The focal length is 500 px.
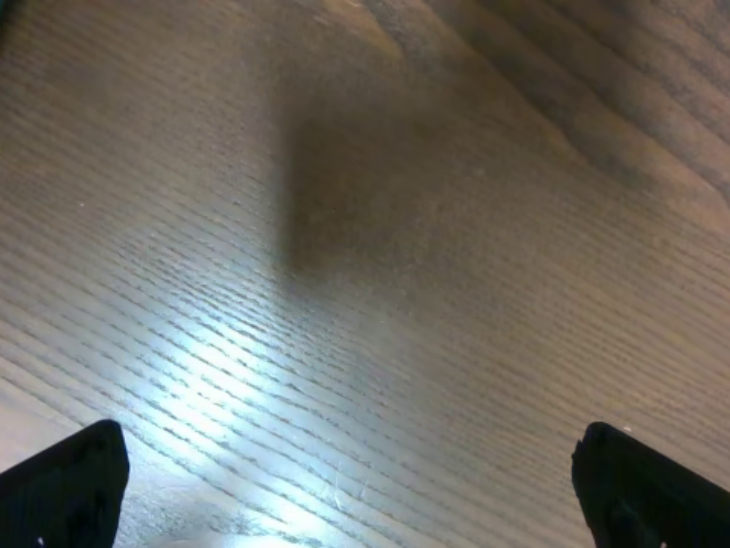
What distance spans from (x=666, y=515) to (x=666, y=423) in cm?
15.5

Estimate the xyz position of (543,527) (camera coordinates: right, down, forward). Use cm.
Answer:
(7.4, 10.5, 20.5)

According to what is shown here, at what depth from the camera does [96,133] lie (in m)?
0.176

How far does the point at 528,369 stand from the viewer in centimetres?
19.6

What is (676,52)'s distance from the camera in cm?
18.3

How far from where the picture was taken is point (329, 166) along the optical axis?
0.182m

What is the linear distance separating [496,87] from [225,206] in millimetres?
108

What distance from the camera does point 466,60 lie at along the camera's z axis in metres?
0.180

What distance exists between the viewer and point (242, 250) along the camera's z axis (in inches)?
7.24

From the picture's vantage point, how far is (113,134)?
17.6 centimetres

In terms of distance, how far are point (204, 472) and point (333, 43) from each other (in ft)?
0.562

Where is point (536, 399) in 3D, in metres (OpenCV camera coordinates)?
(0.067, 0.050, 0.197)

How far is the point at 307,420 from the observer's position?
19.4 cm

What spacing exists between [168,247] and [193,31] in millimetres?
78

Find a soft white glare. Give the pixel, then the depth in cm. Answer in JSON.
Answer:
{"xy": [224, 387], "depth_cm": 19.0}
